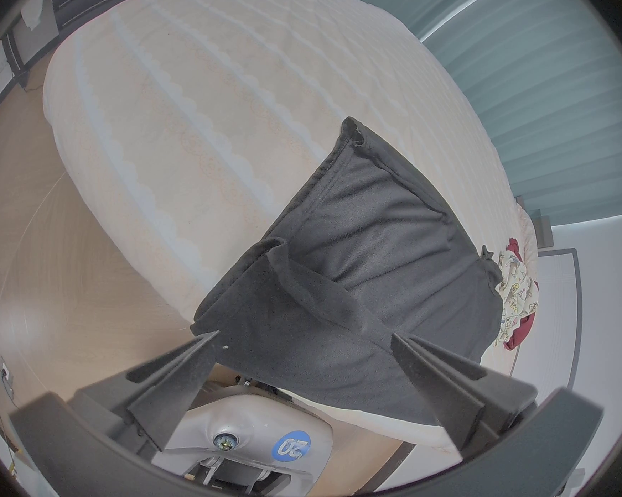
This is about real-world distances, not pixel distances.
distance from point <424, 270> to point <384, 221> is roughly 0.10 metres
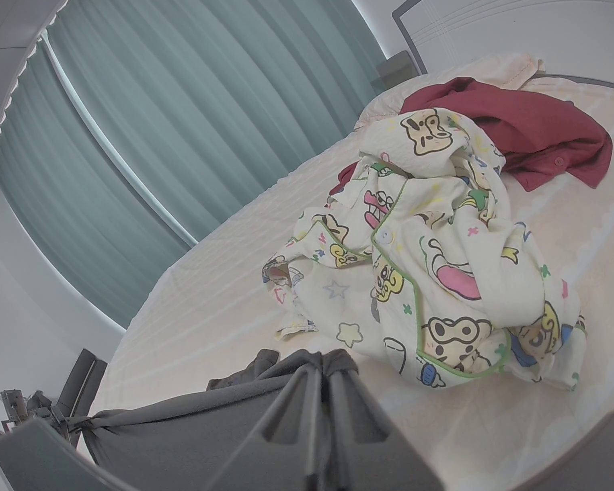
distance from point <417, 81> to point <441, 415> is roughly 1.02 metres
